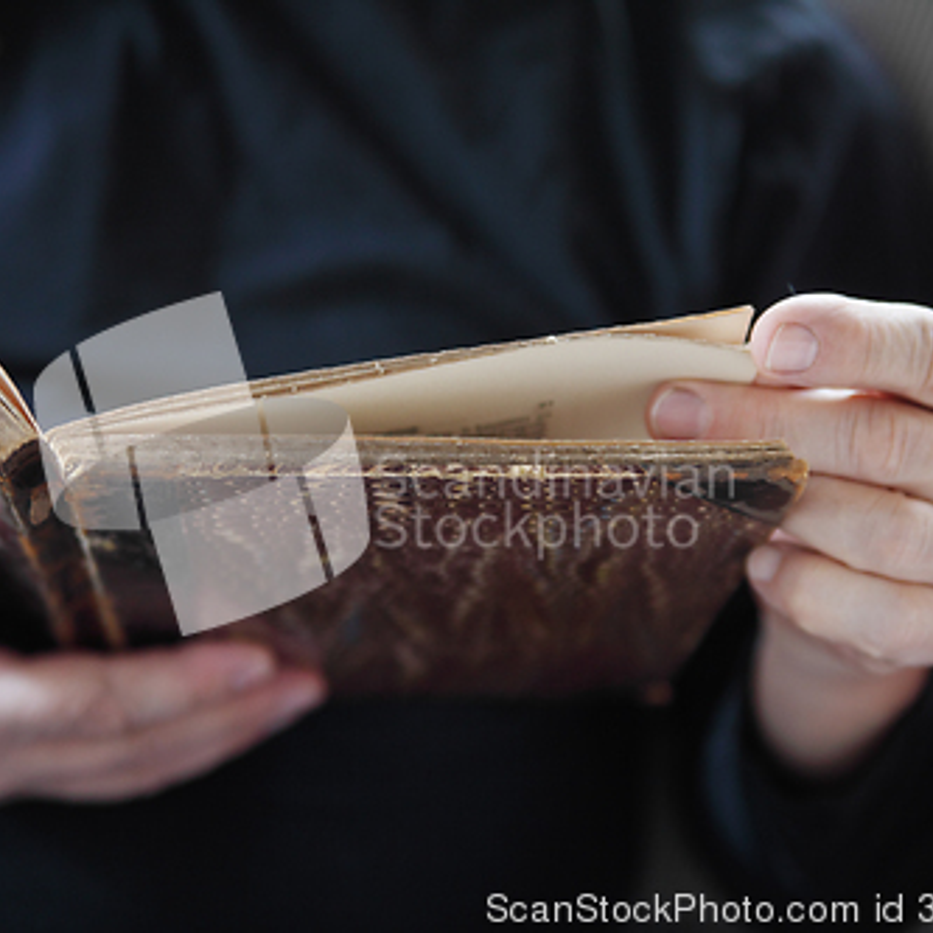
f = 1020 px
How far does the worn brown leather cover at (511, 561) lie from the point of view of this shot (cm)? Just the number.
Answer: 24.3
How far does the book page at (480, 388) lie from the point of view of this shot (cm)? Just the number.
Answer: 20.6
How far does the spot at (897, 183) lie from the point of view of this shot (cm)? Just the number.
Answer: 32.8
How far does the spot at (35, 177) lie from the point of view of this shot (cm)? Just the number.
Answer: 31.2
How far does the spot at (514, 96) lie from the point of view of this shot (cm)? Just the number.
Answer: 32.4
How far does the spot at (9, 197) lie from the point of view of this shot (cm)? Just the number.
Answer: 31.2
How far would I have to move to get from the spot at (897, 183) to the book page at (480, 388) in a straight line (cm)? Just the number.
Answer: 20.6
